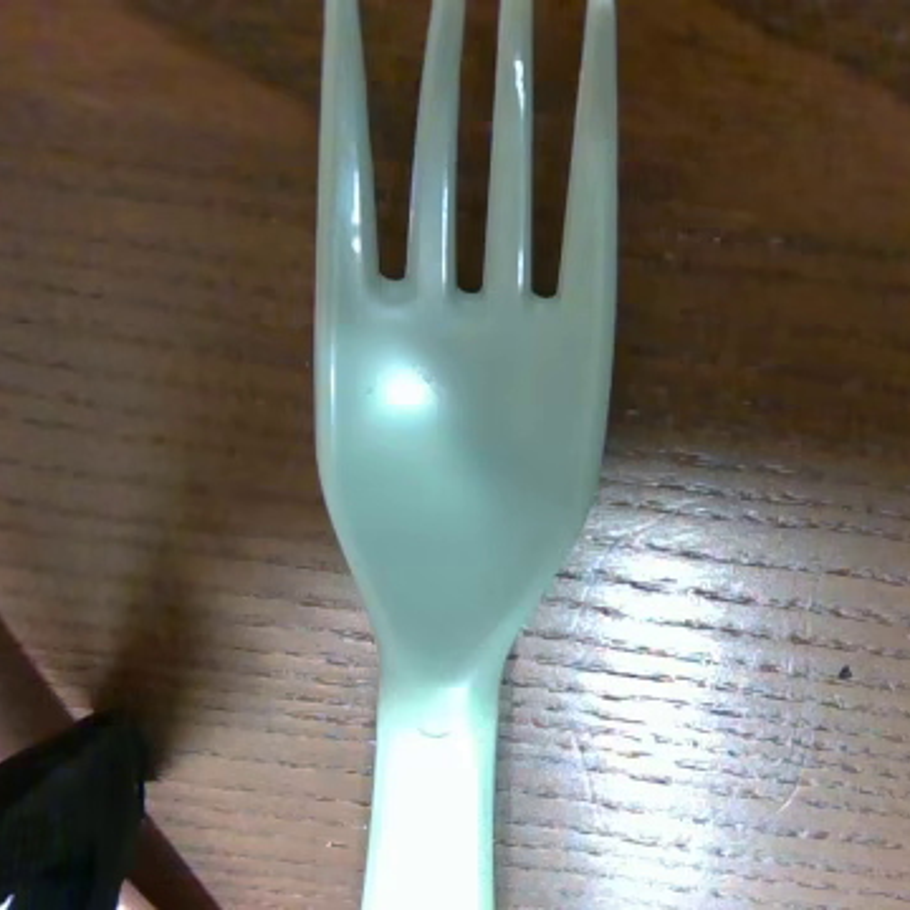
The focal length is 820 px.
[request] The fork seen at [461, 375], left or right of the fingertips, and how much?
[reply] 0.8 cm left, approximately.
